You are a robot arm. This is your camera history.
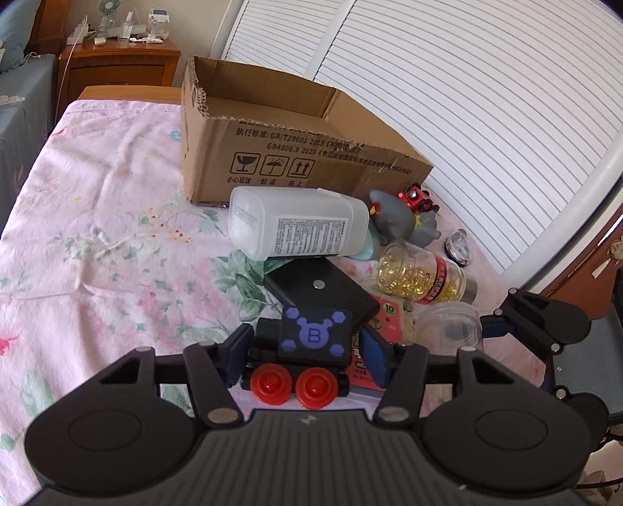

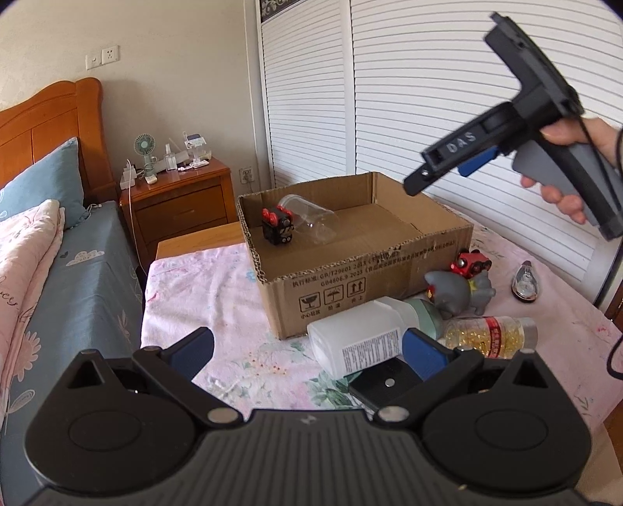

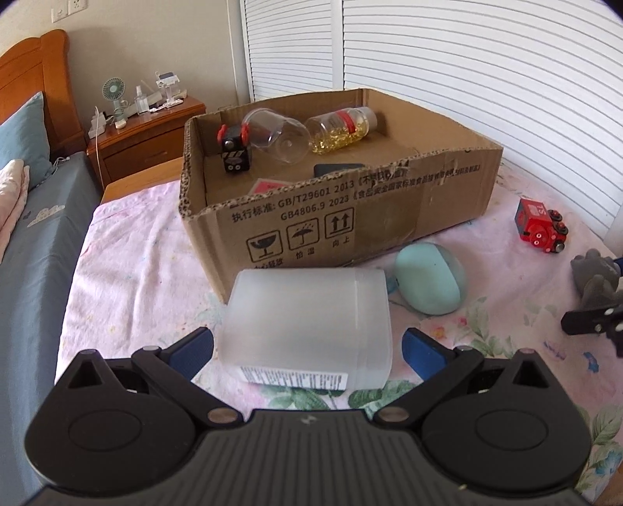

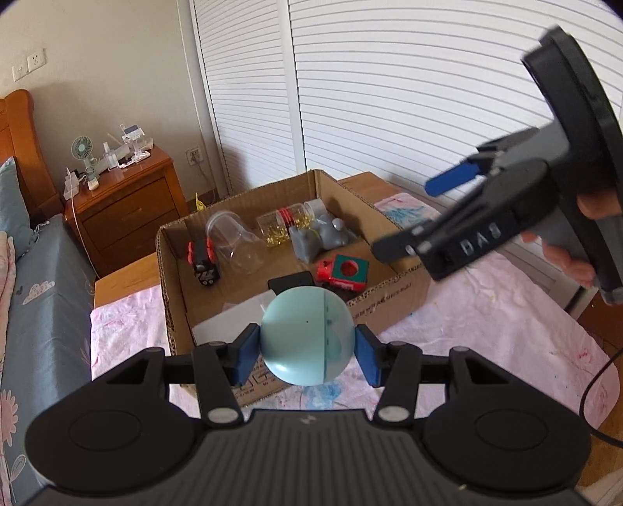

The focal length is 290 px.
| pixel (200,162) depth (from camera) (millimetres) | 1457 |
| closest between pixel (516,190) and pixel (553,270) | pixel (516,190) |
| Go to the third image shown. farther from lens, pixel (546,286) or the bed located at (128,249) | bed located at (128,249) |
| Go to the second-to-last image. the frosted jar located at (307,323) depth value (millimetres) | 133 |
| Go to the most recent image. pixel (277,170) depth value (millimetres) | 1077 |
